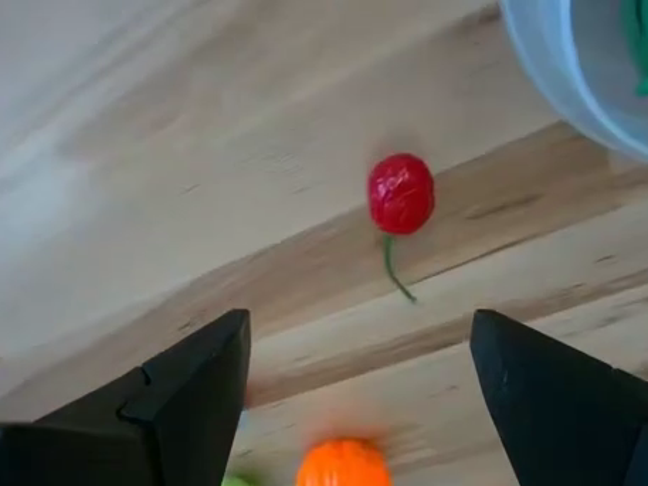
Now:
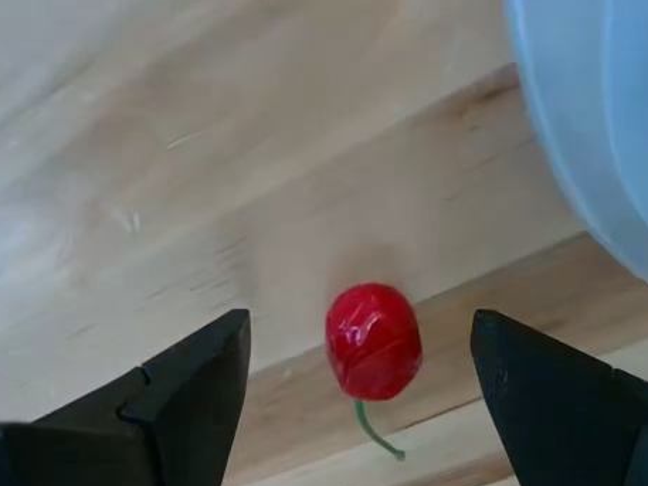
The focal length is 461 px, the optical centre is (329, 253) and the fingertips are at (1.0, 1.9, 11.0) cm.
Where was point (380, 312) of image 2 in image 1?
[406, 174]
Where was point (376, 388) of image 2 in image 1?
[404, 224]
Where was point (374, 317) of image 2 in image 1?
[404, 173]
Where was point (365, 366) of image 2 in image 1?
[392, 204]
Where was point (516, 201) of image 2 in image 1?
[508, 97]
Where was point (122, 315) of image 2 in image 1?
[219, 176]
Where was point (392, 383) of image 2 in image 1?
[416, 220]
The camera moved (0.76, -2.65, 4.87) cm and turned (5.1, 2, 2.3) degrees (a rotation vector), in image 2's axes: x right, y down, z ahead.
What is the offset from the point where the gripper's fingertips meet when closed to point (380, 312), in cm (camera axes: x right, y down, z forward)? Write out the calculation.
Match in image 1: (406, 174)
Lens distortion: small
With the camera's turn undone = (406, 174) rotated by (-5.1, -2, -2.3) degrees = (386, 213)
Disparity in y = 213 - 312 = -99 px
Pixels from centre = 213 - 253 = -40 px
Depth = (focal length × move down - pixels from centre × move ahead) / disparity = (461 × (-2.65) - (-40) × 4.87) / (-99) = (-1221.65 - (-194.8)) / (-99) = -1026.85 / (-99) = 10.4 cm
Right of the camera = (x - centre x) × depth / focal length = (380 - 329) × 10.4 / 461 = 1.2 cm
Down from the camera = (y - centre y) × depth / focal length = (312 - 253) × 10.4 / 461 = 1.3 cm
From the fingertips = (right, down, depth) - fingertips = (1.2, 1.3, 10.4) - (1.0, 1.9, 11.0) = (0.2, -0.6, -0.6) cm
Would the fingertips close on that exact spot? yes
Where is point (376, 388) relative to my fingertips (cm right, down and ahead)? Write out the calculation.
Match in image 1: (404, 224)
Lens distortion: small
With the camera's turn undone = (404, 224) rotated by (-5.1, -2, -2.3) degrees = (387, 262)
Disparity in y = 262 - 388 = -126 px
Pixels from centre = 262 - 253 = 9 px
Depth = (focal length × move down - pixels from centre × move ahead) / disparity = (461 × (-2.65) - 9 × 4.87) / (-126) = (-1221.65 - 43.83) / (-126) = -1265.48 / (-126) = 10.0 cm
Right of the camera = (x - centre x) × depth / focal length = (376 - 329) × 10.0 / 461 = 1.0 cm
Down from the camera = (y - centre y) × depth / focal length = (388 - 253) × 10.0 / 461 = 2.9 cm
From the fingertips = (right, down, depth) - fingertips = (1.0, 2.9, 10.0) - (1.0, 1.9, 11.0) = (0.0, 1.0, -1.0) cm
Would the fingertips close on that exact spot? yes
